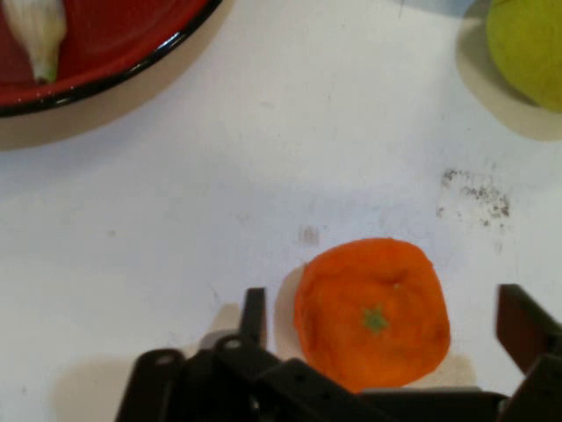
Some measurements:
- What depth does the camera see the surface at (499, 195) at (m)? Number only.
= 0.250
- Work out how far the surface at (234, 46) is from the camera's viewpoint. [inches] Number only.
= 10.1
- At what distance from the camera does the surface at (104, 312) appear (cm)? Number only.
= 23.0
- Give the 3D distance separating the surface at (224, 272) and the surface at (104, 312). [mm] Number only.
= 53
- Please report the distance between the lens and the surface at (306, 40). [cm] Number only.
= 26.0
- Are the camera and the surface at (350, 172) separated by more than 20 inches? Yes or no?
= no
